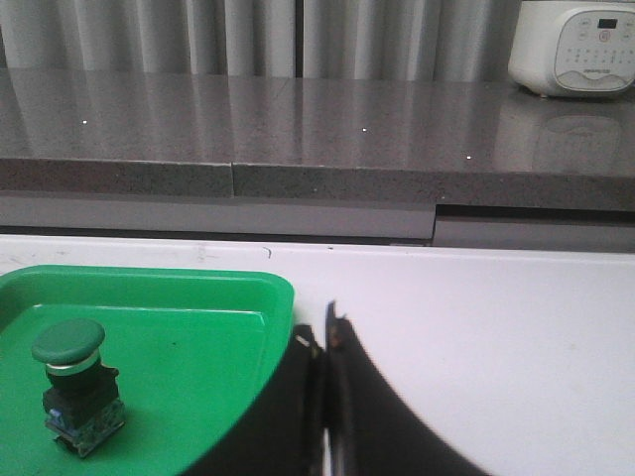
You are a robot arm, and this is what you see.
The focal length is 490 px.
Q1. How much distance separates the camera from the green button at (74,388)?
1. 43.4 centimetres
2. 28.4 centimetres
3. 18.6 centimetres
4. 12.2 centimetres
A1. 2

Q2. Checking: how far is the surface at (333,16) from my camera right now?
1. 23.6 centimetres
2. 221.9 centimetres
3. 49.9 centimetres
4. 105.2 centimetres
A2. 4

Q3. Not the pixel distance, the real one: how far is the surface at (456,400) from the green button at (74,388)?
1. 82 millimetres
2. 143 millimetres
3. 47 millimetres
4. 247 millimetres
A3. 4

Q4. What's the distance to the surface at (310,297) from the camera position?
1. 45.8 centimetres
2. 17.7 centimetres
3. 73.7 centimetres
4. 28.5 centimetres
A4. 1

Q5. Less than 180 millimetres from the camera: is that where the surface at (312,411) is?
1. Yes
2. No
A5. 1

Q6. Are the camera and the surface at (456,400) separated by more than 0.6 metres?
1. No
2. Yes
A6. 1

